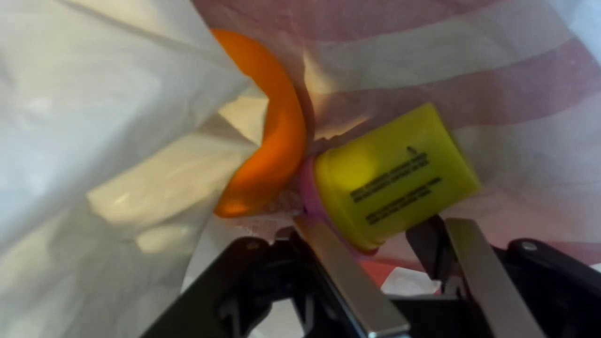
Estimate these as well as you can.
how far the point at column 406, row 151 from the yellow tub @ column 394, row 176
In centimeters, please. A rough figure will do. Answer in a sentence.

Measured in 3D, the distance from the point at column 406, row 151 to the yellow tub @ column 394, row 176 is 1 centimetre.

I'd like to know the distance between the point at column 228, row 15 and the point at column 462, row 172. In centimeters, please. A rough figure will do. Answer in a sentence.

The real-world distance between the point at column 228, row 15 and the point at column 462, row 172 is approximately 11 centimetres.

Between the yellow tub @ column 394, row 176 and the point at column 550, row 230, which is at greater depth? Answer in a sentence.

Between the yellow tub @ column 394, row 176 and the point at column 550, row 230, the object deeper in the scene is the point at column 550, row 230.

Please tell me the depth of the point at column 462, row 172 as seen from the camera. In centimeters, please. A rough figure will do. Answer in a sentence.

The range from the camera to the point at column 462, row 172 is 12 centimetres.

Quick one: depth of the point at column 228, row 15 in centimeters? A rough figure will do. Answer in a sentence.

The photo places the point at column 228, row 15 at a depth of 15 centimetres.

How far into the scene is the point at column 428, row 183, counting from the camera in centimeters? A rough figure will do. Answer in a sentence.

The distance from the camera to the point at column 428, row 183 is 12 centimetres.

